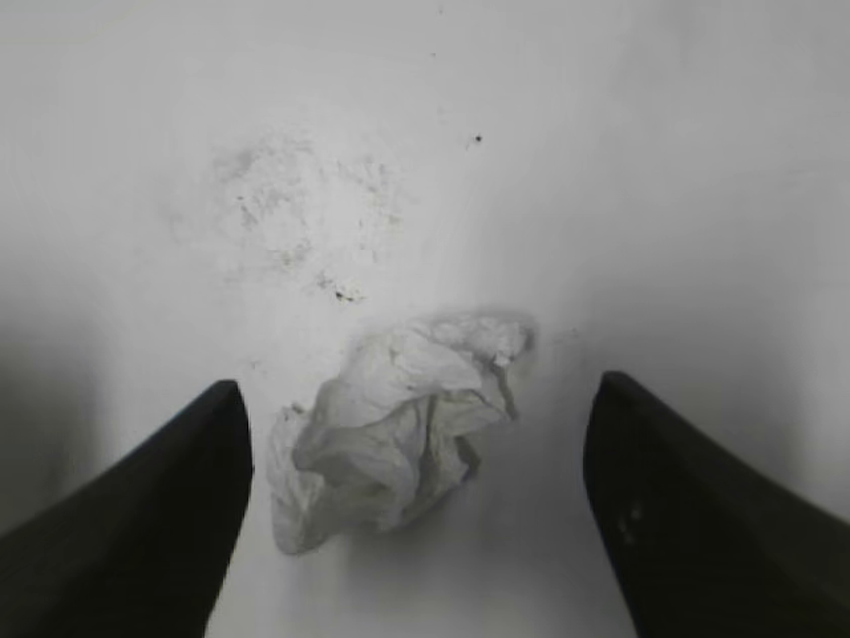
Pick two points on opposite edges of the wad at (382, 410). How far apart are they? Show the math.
Real size ≈ 4.3 cm
Opposite edges: (344, 367), (453, 489)
Size in the image = √((453 − 344)² + (489 − 367)²) = 164 px
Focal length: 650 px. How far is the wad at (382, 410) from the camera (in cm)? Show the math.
Distance from the camera = focal length × real size ÷ size in the image = 650 × 4.3 ÷ 164 = 17.0 cm
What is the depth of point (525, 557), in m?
0.178
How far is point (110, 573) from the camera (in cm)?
6.9
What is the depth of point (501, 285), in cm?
17.9
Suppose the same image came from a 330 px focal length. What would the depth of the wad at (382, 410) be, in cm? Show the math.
Distance from the camera = focal length × real size ÷ size in the image = 330 × 4.3 ÷ 164 = 8.7 cm
